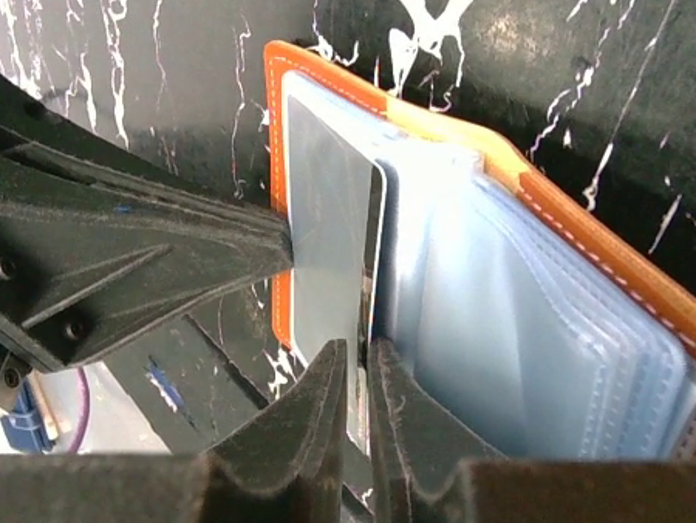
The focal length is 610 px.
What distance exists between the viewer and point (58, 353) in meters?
0.19

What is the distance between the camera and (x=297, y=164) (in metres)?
0.17

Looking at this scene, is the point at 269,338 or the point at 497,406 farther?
the point at 269,338

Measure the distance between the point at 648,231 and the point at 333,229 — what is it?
0.07 metres

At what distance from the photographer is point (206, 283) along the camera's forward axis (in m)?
0.19

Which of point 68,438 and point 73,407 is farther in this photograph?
point 68,438

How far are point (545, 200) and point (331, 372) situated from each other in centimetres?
5.2

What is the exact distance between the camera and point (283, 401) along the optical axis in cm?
10.1

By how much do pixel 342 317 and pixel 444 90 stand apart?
0.208 feet

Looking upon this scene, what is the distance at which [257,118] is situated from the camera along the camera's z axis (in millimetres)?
192

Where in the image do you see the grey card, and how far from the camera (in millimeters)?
[331,222], 155 millimeters

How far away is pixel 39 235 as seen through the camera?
17.0 centimetres

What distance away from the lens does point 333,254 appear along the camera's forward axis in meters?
0.16

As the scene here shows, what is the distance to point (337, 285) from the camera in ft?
0.52

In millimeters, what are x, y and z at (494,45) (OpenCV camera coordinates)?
(29, -43, 121)

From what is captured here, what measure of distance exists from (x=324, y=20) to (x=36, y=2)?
0.739 feet

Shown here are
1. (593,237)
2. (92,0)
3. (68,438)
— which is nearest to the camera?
(593,237)

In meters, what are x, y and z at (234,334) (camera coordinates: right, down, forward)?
(-0.048, 0.031, 0.256)
